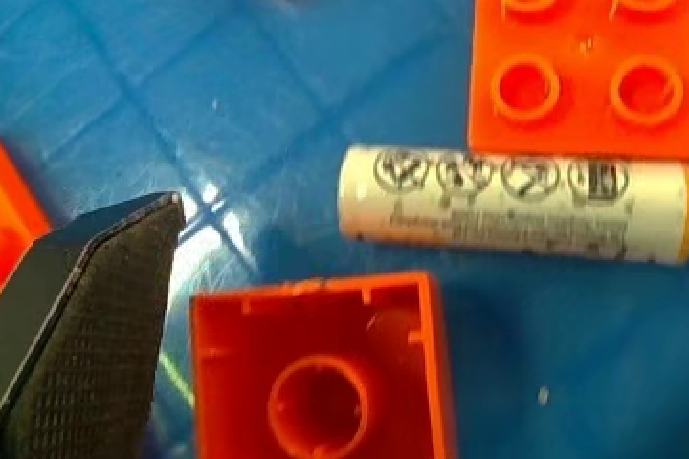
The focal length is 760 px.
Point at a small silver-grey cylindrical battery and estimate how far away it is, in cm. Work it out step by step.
Pixel: (550, 205)
Opposite edges: (515, 250), (520, 157)
Apparent span = √((520 − 515)² + (250 − 157)²) = 93 px
Physical span ≈ 1.3 cm
Distance from the camera = focal length × physical span ÷ apparent span = 760 × 1.3 ÷ 93 = 10.6 cm
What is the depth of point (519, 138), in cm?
11.1
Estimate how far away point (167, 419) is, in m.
0.12
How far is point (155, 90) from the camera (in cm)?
13.7
